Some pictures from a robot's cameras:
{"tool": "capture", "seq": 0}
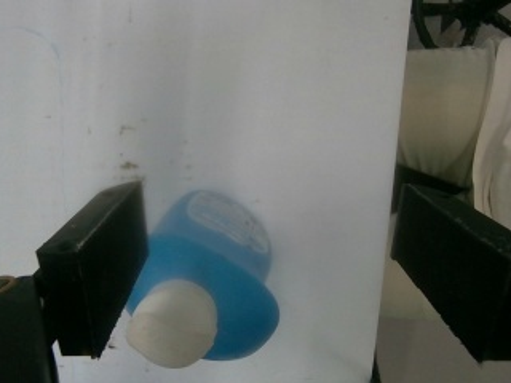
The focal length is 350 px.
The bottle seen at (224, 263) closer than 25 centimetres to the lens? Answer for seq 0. yes
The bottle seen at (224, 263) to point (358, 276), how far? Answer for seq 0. 21 centimetres
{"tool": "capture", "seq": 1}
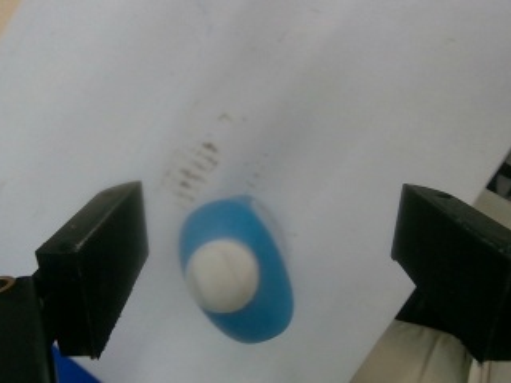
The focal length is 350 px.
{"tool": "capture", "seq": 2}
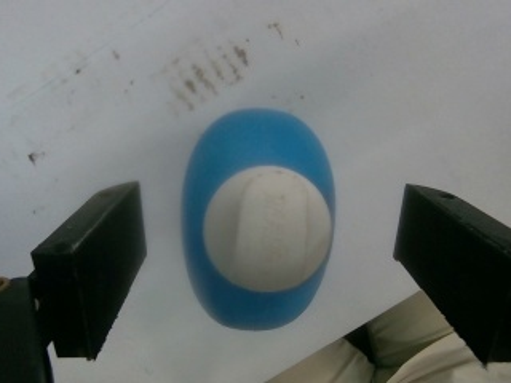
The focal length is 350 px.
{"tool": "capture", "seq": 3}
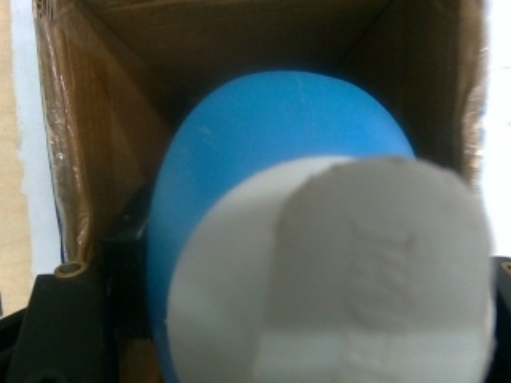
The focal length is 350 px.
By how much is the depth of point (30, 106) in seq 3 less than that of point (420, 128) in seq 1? 9 centimetres
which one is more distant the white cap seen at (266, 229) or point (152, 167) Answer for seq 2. point (152, 167)
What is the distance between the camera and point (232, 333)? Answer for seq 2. 29 centimetres
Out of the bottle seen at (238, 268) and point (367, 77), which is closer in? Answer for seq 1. the bottle seen at (238, 268)
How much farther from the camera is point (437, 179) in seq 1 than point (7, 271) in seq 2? 7 centimetres
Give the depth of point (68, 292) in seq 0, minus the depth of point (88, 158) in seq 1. -29 centimetres
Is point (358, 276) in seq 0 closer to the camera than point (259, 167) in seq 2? no
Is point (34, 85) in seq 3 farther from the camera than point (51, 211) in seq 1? no
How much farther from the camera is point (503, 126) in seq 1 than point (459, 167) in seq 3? 25 centimetres
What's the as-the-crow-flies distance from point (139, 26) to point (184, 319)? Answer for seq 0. 26 centimetres
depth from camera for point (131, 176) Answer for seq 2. 27 centimetres
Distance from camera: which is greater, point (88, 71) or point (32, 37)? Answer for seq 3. point (32, 37)
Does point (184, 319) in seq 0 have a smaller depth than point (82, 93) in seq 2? yes
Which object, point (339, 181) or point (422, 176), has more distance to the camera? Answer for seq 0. point (422, 176)
